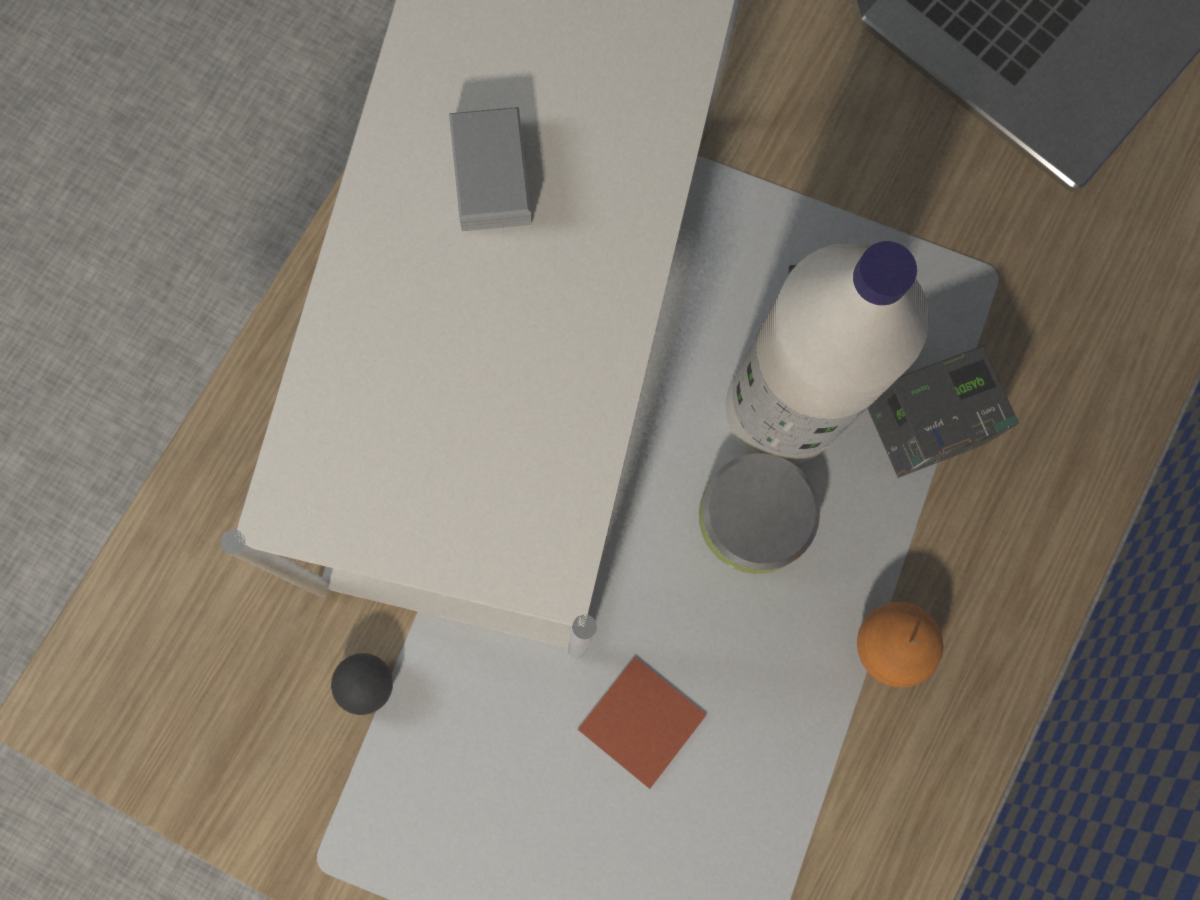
Question: How distant is the surface at 472,238 from the tile at pixel 642,722 (mm)? A rough figure will do.
Answer: 388

Question: Please determine whether the box at pixel 942,411 is closer to the camera than the surface at 472,238. Write 1 for yes and 0 for no.
Answer: 0

Question: How far is the tile at pixel 642,722 from where the picture was taken (mm)? A rough figure will do.
Answer: 904

Question: distance from the bottle at pixel 828,349 to the ball at pixel 362,684 (mm)? A rough figure will do.
Answer: 396

Question: Guess how far the bottle at pixel 828,349 is from the lens. Report lengths in mm. A rough figure will do.
Answer: 704

Question: How far are the surface at 609,745 and the surface at 678,687 from each other (mm)? A rough figure will do.
Answer: 65

Question: What distance is the ball at pixel 362,684 from the camera at (mm)? A rough figure will do.
Answer: 864

Question: Measure how far the box at pixel 942,411 and the surface at 672,694 are from each other. Report lengths in mm. A rough figure will do.
Answer: 278

